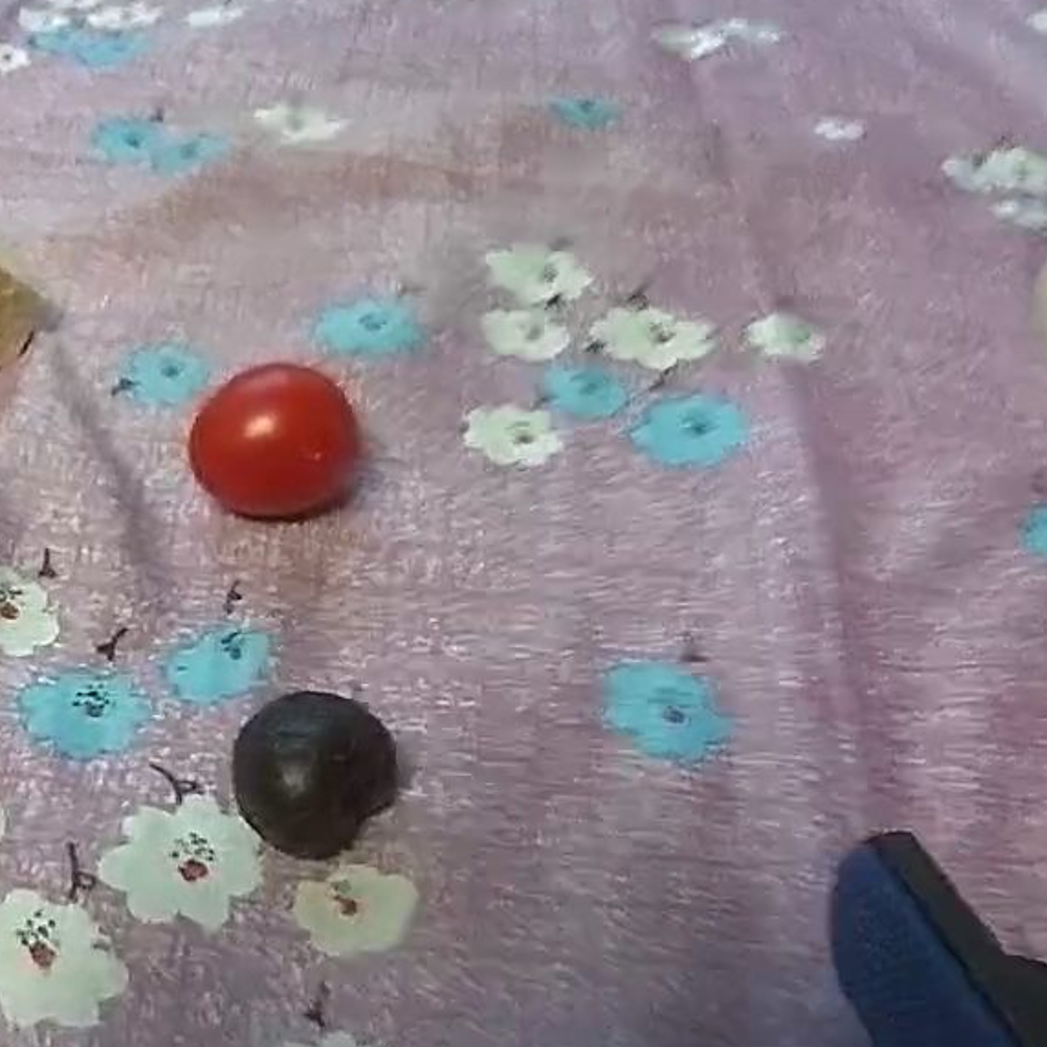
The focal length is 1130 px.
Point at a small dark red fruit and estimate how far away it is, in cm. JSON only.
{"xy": [270, 444], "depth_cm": 20.6}
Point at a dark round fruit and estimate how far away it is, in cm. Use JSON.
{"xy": [310, 758], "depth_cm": 16.7}
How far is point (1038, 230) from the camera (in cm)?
30.9
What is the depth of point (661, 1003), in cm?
15.8
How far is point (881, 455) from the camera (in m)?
0.238
